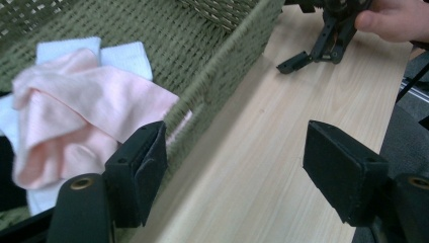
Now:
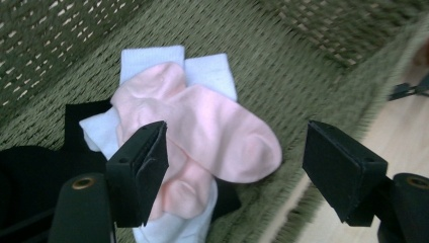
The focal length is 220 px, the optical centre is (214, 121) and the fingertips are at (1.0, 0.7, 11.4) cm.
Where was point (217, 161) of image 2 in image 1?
[123, 130]
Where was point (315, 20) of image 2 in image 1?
[220, 8]
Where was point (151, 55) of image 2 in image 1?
[66, 45]
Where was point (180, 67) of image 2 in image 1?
[93, 52]
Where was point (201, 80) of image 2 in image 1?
[118, 65]
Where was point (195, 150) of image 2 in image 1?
[96, 117]
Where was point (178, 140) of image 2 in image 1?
[73, 104]
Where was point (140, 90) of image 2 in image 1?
[45, 70]
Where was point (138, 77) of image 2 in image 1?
[48, 62]
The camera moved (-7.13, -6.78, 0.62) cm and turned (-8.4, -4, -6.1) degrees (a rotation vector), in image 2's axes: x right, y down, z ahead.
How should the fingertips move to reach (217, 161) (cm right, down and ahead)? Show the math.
Same point in image 1: (123, 130)
Lens distortion: small
With the camera's turn undone = (123, 130) rotated by (8.4, 4, 6.1) degrees = (141, 89)
Shift in x = 141 - 217 = -76 px
Pixels from centre = 141 - 214 = -73 px
Depth = (focal length * move right - pixels from centre * move ahead) / shift = (220 * (-7.13) - (-73) * 0.62) / (-76) = (-1568.6 - (-45.26)) / (-76) = -1523.34 / (-76) = 20.0 cm
Right of the camera = (x - centre x) * depth / focal length = (217 - 214) * 20.0 / 220 = 0.3 cm
Down from the camera = (y - centre y) * depth / focal length = (161 - 121) * 20.0 / 220 = 3.6 cm
Offset = (right, down, depth) - fingertips = (0.3, 3.6, 20.0) - (1.0, 0.7, 11.4) = (-0.7, 2.9, 8.6) cm
Between the fingers? no
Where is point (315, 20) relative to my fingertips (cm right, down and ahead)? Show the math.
Same point in image 1: (220, 8)
Lens distortion: small
With the camera's turn undone = (220, 8) rotated by (8.4, 4, 6.1) degrees = (252, -35)
Shift in x = 252 - 315 = -63 px
Pixels from centre = 252 - 214 = 38 px
Depth = (focal length * move right - pixels from centre * move ahead) / shift = (220 * (-7.13) - 38 * 0.62) / (-63) = (-1568.6 - 23.56) / (-63) = -1592.16 / (-63) = 25.3 cm
Right of the camera = (x - centre x) * depth / focal length = (315 - 214) * 25.3 / 220 = 11.6 cm
Down from the camera = (y - centre y) * depth / focal length = (20 - 121) * 25.3 / 220 = -11.6 cm
Offset = (right, down, depth) - fingertips = (11.6, -11.6, 25.3) - (1.0, 0.7, 11.4) = (10.6, -12.3, 13.9) cm
Between the fingers? no
